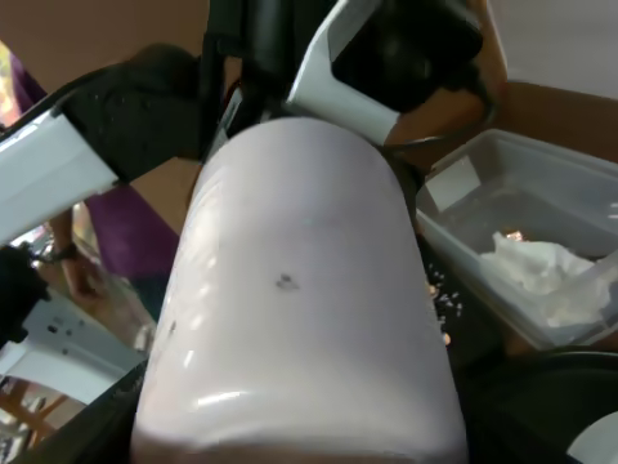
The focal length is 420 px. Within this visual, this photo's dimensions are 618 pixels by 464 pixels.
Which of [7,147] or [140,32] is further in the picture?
[140,32]

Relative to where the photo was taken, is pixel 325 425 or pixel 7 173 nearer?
pixel 325 425

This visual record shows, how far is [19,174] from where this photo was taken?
258 mm

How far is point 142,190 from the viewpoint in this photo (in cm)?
87.2

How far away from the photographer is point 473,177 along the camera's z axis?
68.7 cm

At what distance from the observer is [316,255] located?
8.3 centimetres

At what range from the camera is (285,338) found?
0.07m

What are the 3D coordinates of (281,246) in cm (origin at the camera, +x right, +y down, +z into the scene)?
(-0.6, 0.3, 8.4)

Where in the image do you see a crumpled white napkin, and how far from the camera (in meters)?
(546, 279), 0.490 meters

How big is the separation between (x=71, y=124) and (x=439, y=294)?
515mm

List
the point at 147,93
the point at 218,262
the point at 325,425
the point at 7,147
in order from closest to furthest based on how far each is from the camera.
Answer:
1. the point at 325,425
2. the point at 218,262
3. the point at 147,93
4. the point at 7,147

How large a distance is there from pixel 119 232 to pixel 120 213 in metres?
0.06

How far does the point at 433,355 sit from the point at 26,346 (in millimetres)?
373

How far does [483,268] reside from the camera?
0.50m

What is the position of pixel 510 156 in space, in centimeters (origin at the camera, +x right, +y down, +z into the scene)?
(31.2, -11.7, 65.3)

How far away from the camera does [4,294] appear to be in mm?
341

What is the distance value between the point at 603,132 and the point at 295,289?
2.604 feet

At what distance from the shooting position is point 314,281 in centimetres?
7.9
